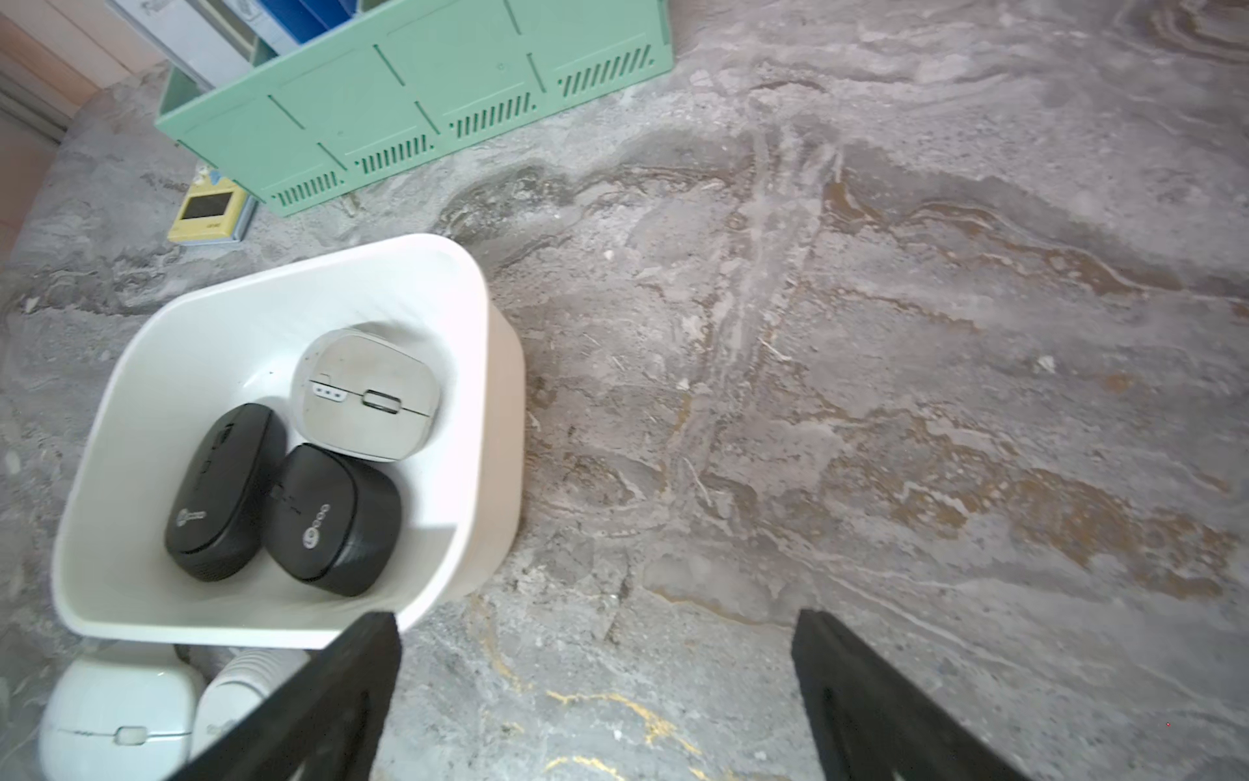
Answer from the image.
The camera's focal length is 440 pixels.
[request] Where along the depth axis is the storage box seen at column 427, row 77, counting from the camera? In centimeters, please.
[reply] 26.9
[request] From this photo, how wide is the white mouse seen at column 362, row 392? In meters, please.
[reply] 0.083
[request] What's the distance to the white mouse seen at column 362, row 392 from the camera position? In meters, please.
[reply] 0.234
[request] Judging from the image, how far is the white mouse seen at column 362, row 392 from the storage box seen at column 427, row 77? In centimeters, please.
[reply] 18.5
